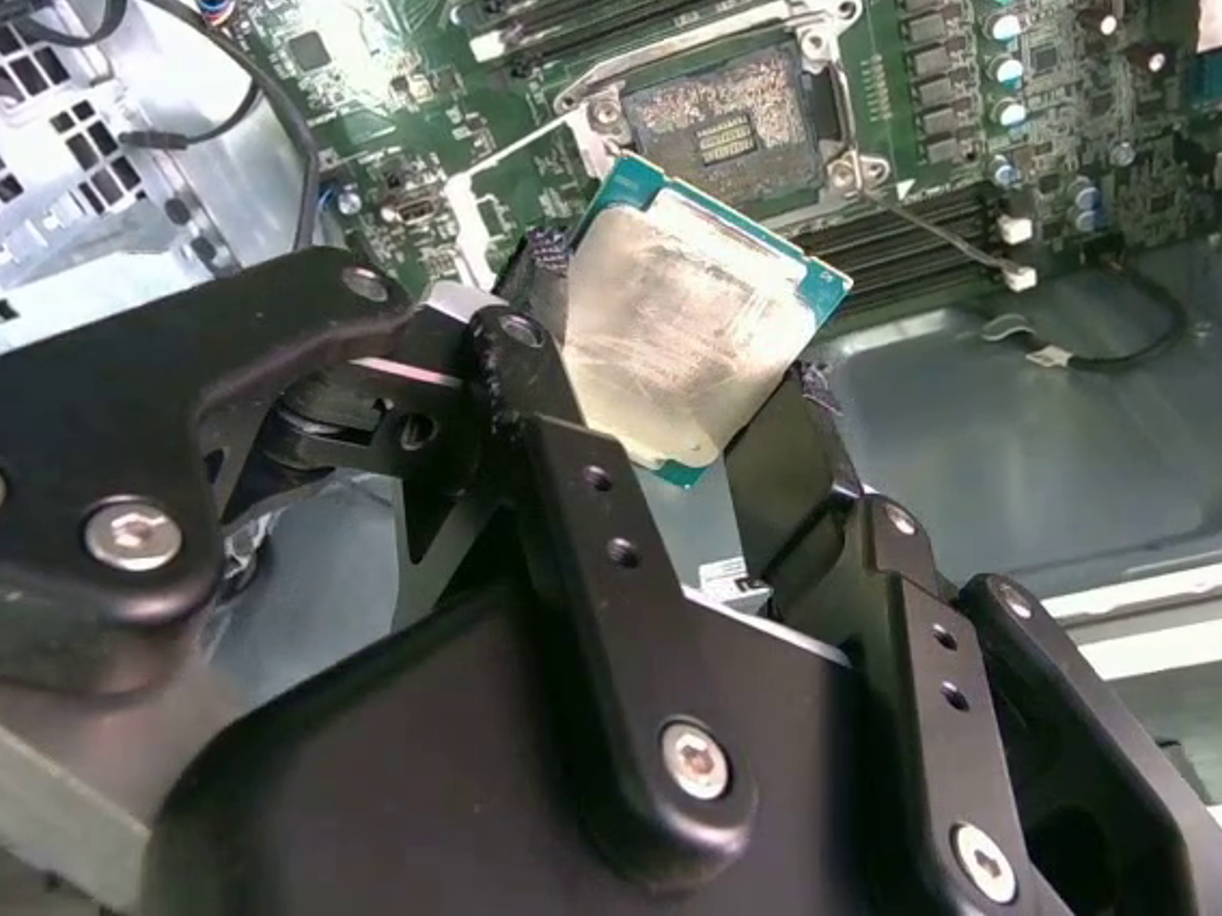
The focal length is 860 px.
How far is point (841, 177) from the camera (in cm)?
29.4
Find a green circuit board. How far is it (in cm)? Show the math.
Location: (436, 16)
Opposite edges: (296, 92), (1188, 92)
Size in the image = 1188 - 296 = 892 px
True size ≈ 29.6 cm
Depth = focal length * true size / size in the image = 860 * 29.6 / 892 = 28.5 cm
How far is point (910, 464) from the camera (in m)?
0.276
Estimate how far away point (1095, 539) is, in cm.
23.0
